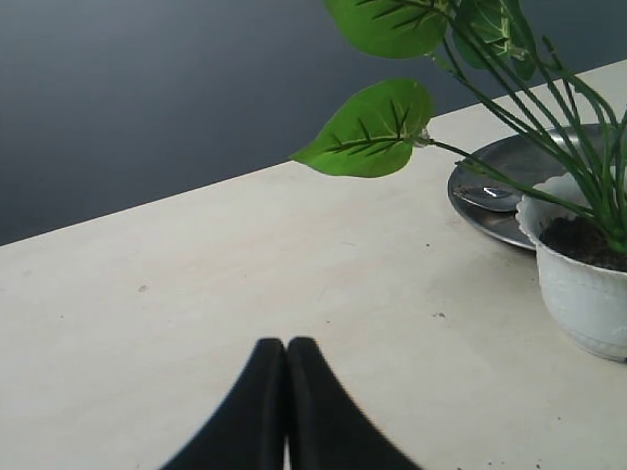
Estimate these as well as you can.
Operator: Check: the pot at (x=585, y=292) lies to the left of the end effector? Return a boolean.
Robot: false
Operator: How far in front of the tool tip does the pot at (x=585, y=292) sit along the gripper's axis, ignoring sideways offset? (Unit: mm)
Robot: Measured along the approach axis, the fingertips are short of the pot at (x=585, y=292) by 196 mm.
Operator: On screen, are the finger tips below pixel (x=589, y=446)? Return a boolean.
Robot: False.
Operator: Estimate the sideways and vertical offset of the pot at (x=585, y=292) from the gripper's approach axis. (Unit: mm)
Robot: Aligning the claw with the pot at (x=585, y=292) in the gripper's frame takes 186 mm to the right and 76 mm down.
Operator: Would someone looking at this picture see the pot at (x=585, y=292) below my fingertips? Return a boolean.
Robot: False.
